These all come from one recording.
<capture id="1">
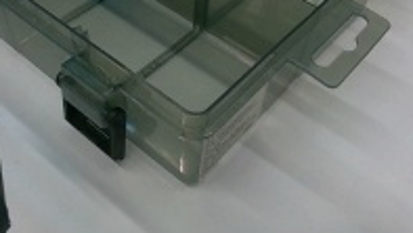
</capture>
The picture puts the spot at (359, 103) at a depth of 18.3 cm.
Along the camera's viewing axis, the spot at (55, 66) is 16.6 cm out.
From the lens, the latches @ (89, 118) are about 14.7 cm away.
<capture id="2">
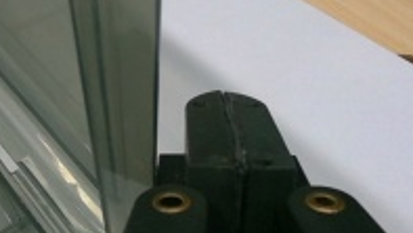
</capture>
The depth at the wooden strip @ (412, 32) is 27.6 cm.
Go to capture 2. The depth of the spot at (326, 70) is 21.7 cm.
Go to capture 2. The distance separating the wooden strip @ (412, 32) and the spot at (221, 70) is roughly 13.5 cm.
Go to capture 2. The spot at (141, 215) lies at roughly 6.6 cm from the camera.
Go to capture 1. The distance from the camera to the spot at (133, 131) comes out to 15.2 cm.
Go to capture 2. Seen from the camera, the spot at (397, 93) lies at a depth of 20.9 cm.
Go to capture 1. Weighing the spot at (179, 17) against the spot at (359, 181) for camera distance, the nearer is the spot at (359, 181).
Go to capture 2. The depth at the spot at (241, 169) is 7.7 cm.
